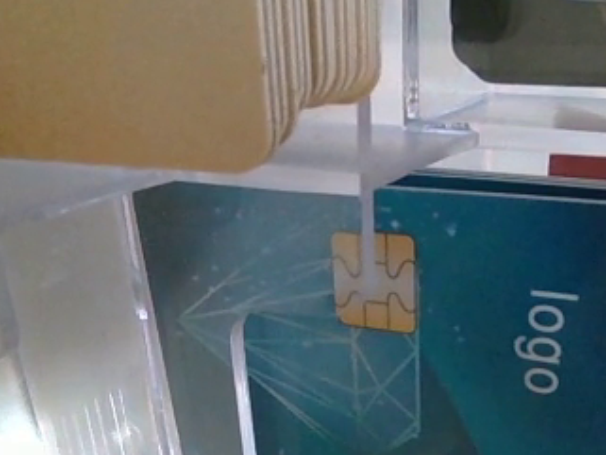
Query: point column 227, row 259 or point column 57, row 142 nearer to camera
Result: point column 57, row 142
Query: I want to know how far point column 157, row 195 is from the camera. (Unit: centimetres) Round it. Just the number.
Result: 10
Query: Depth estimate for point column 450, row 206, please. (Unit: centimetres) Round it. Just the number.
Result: 8
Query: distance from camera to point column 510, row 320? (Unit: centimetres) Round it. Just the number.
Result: 8
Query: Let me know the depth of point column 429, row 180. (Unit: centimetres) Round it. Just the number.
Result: 8
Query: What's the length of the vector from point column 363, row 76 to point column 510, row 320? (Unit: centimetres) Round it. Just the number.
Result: 3
